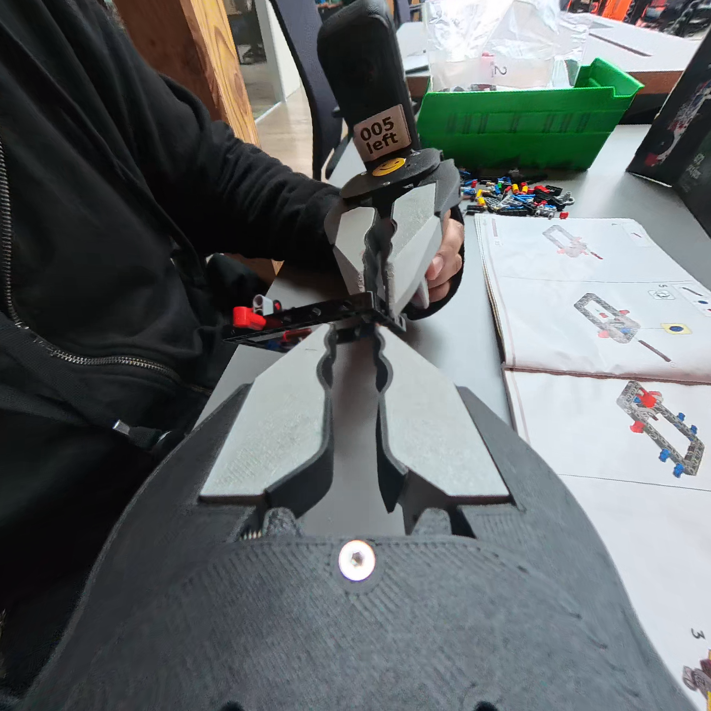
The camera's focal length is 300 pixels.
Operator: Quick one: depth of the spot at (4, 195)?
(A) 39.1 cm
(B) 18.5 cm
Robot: (B) 18.5 cm
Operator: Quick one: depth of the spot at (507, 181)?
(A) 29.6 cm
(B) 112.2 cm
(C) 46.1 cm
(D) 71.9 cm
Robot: (C) 46.1 cm
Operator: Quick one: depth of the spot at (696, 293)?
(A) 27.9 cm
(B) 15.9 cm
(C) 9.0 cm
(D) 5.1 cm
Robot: (A) 27.9 cm
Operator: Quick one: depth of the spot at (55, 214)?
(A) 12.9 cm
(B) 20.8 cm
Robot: (B) 20.8 cm
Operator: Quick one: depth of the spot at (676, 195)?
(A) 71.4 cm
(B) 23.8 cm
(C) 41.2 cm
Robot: (C) 41.2 cm
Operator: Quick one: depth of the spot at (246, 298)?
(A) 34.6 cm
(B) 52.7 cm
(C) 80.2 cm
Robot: (A) 34.6 cm
